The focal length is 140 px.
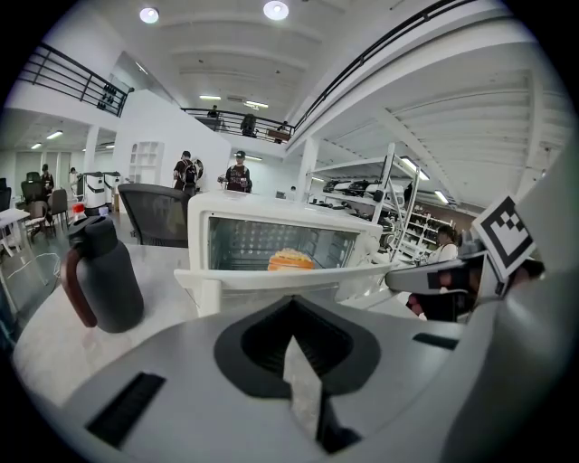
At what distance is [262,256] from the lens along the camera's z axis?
494mm

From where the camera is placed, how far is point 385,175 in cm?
105.9

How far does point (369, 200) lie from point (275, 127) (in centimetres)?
517.3

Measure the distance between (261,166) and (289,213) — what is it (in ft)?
18.81

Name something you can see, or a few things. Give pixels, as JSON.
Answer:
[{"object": "handle bar", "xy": [298, 276]}, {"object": "black jug", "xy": [100, 276]}]

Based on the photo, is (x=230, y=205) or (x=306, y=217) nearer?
(x=230, y=205)

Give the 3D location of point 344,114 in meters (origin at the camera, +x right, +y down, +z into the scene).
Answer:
(0.867, -1.772, 1.635)

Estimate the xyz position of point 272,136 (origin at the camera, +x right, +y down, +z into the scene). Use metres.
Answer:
(-0.592, -3.635, 4.681)

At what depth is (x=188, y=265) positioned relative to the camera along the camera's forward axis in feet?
1.34

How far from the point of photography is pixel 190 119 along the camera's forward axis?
2434 millimetres

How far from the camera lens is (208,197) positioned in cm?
17.1

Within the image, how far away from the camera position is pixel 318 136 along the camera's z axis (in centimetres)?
263.6

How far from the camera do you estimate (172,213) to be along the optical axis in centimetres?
55.2

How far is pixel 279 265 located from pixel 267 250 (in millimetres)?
195

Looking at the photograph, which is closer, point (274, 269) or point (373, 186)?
point (274, 269)

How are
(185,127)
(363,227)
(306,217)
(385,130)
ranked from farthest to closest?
(185,127) → (385,130) → (363,227) → (306,217)

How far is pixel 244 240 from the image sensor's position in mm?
455

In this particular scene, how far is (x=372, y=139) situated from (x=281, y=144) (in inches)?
136.40
